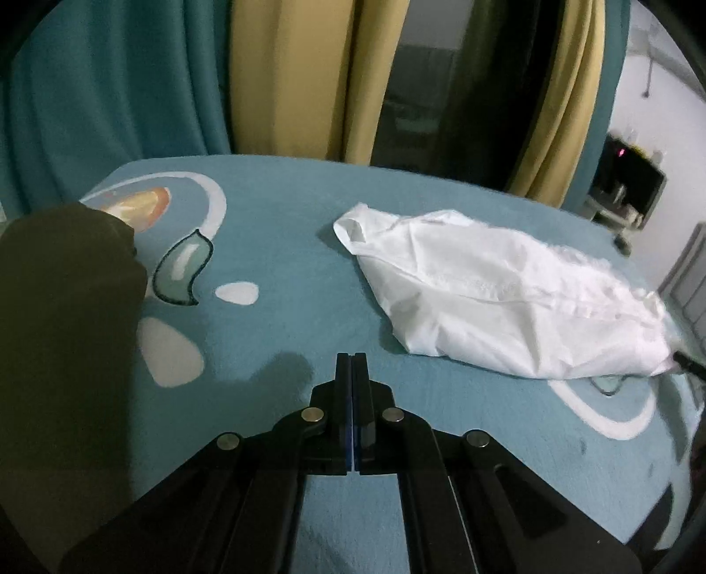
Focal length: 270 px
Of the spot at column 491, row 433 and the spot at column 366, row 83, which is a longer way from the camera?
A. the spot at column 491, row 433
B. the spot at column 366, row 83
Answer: B
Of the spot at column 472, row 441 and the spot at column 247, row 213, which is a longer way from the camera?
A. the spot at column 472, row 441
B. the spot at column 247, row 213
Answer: B
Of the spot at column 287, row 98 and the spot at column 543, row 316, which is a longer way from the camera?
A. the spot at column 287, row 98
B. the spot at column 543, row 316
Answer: A
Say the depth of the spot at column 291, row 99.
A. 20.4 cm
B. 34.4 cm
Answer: B
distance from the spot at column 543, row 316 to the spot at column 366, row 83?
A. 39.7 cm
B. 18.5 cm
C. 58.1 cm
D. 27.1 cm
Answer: A
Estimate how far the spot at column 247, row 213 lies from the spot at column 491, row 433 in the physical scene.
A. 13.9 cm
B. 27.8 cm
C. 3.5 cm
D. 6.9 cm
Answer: B
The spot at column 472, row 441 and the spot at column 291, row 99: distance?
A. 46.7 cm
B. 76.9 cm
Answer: A
